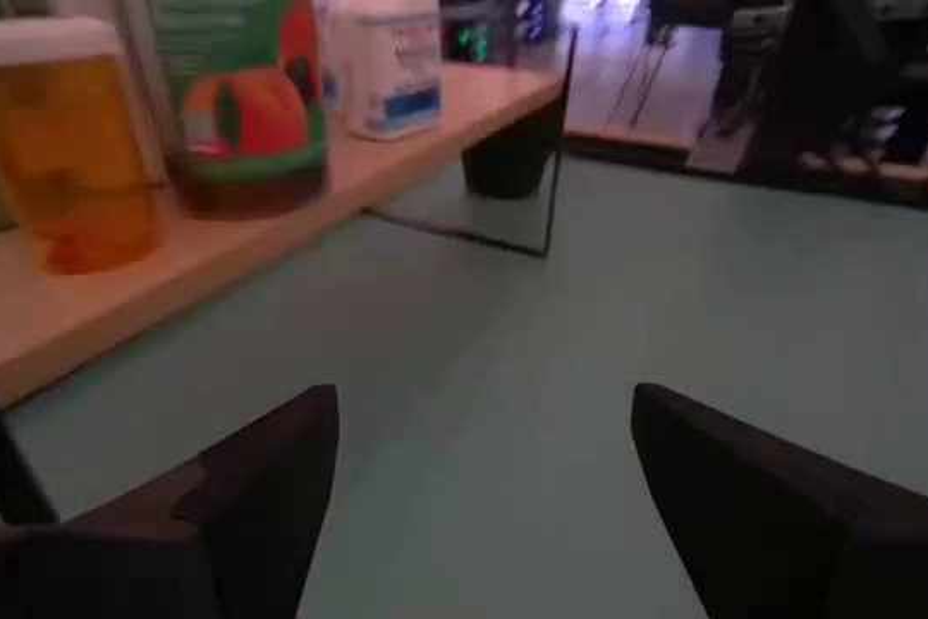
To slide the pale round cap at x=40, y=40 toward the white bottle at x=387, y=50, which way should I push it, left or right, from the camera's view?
right
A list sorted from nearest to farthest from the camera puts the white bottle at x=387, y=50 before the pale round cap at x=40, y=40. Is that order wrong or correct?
wrong
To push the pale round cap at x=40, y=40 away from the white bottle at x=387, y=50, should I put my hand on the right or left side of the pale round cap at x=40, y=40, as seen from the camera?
right
